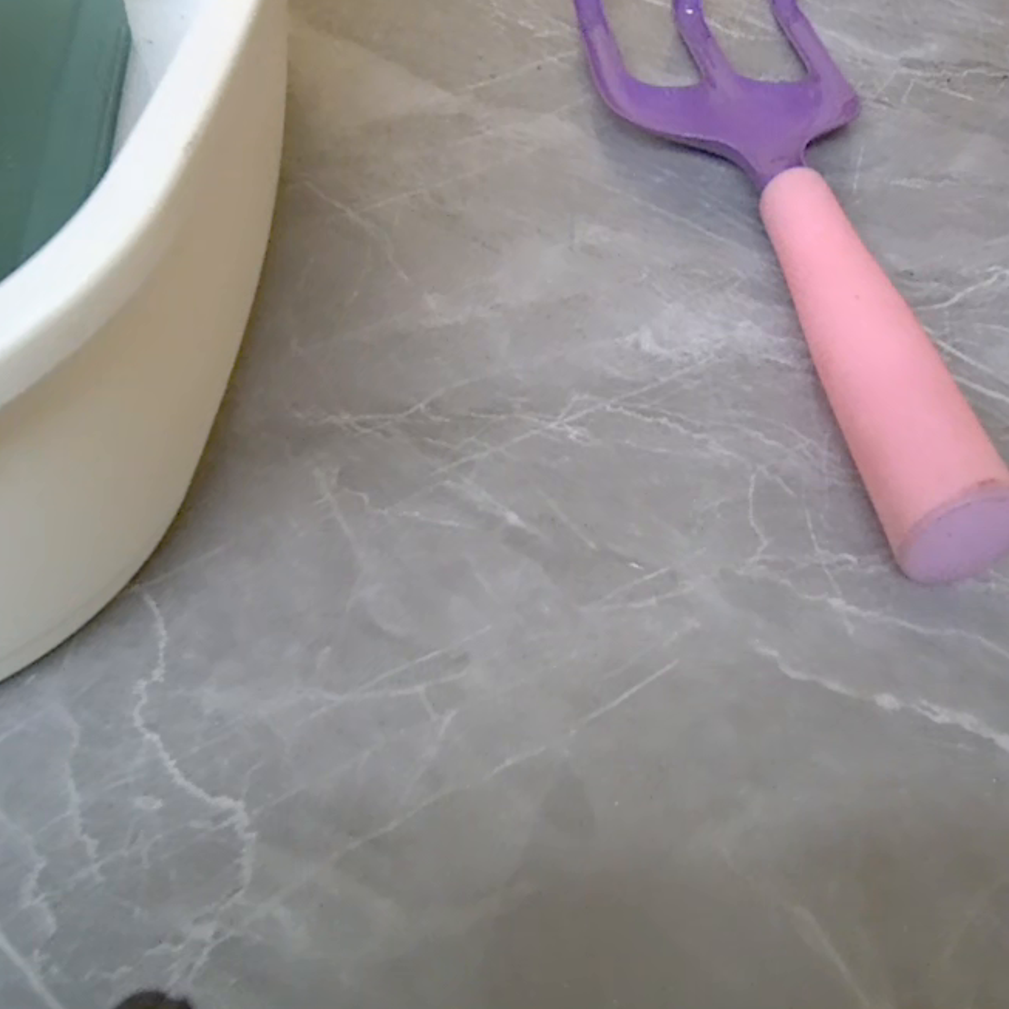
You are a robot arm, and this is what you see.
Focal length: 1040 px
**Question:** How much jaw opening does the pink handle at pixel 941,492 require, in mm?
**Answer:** 23 millimeters

